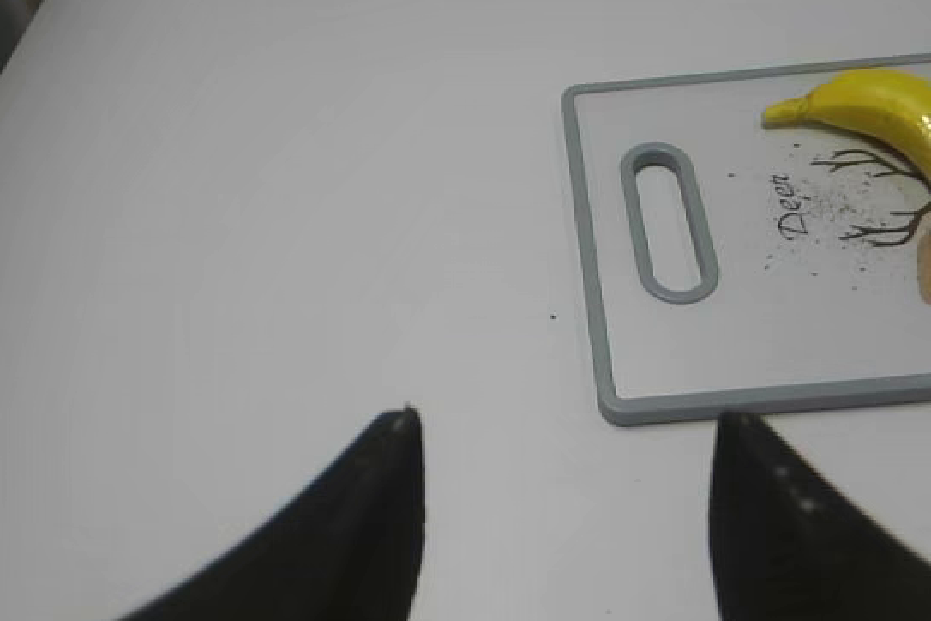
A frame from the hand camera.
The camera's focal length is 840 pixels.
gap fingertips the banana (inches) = 15.3
